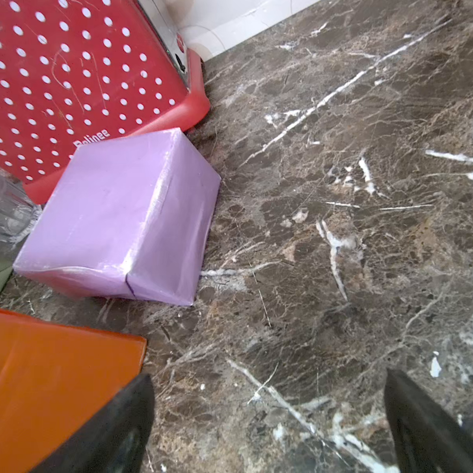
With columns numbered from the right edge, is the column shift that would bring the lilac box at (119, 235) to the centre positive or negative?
negative
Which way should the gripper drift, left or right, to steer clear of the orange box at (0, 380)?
right
